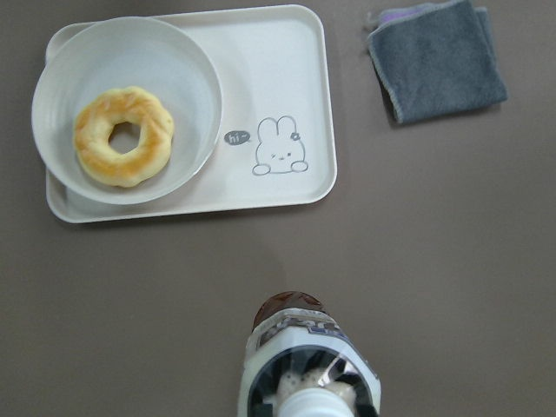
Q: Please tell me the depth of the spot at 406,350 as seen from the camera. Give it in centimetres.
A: 41.2 centimeters
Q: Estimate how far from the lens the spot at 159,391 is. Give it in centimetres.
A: 40.9 centimeters
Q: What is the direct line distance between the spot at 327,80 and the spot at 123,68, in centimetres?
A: 22.5 centimeters
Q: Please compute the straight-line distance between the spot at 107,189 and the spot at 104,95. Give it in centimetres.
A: 9.8 centimeters
